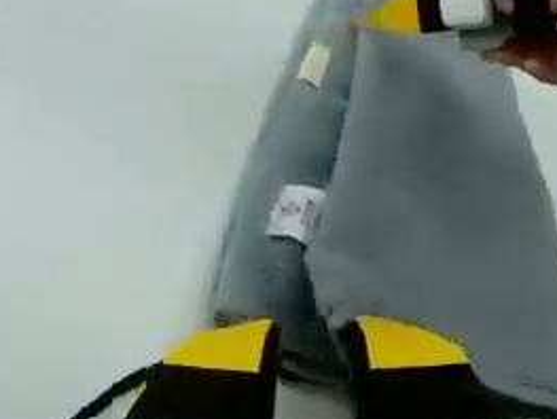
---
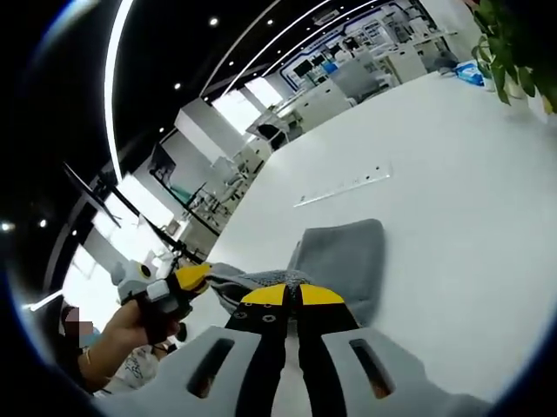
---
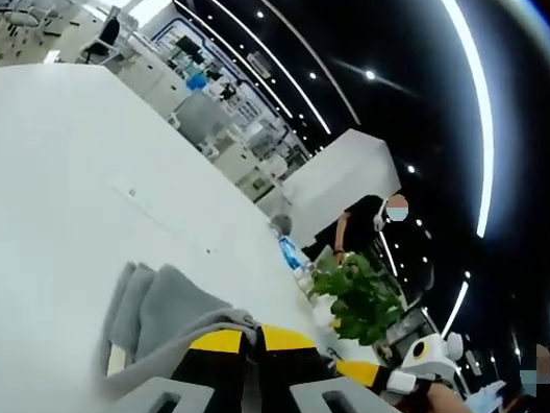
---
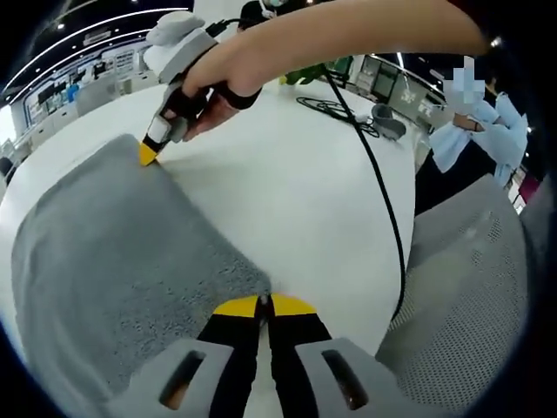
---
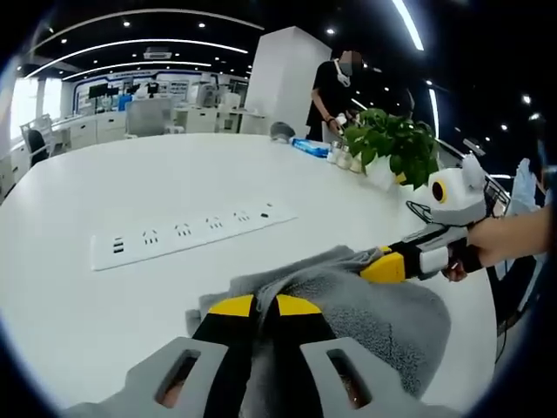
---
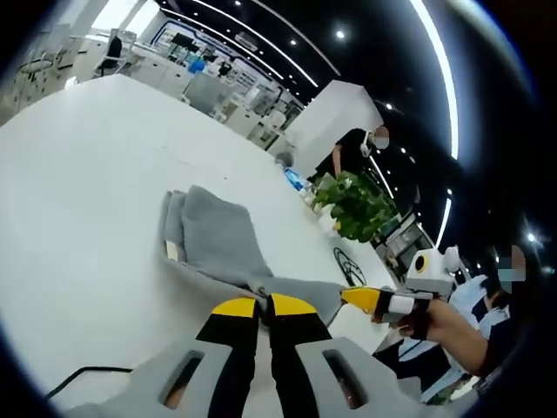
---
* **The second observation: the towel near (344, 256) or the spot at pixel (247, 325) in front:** spot at pixel (247, 325)
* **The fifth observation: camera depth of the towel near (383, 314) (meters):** 0.11
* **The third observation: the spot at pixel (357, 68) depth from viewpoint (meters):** 2.83
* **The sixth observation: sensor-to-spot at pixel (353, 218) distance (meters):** 0.71
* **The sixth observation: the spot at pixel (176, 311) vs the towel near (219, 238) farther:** towel near (219, 238)
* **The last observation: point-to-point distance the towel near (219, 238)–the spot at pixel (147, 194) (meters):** 0.16
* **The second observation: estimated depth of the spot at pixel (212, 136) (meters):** 3.99
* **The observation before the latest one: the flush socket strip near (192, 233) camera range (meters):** 0.21
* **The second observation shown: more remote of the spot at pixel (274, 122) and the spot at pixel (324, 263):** spot at pixel (274, 122)
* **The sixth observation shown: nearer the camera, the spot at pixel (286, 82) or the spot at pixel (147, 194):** spot at pixel (147, 194)
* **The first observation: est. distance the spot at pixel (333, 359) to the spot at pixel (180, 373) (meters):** 0.09
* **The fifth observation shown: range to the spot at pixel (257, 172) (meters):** 0.43
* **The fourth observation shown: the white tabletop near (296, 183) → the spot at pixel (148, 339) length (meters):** 0.24
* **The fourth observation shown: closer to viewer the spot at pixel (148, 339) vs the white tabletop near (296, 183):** spot at pixel (148, 339)
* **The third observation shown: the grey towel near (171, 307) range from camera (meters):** 0.25
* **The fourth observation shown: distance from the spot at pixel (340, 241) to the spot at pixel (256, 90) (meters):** 0.18
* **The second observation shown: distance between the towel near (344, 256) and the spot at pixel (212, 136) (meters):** 4.51
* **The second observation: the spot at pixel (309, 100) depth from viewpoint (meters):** 2.46
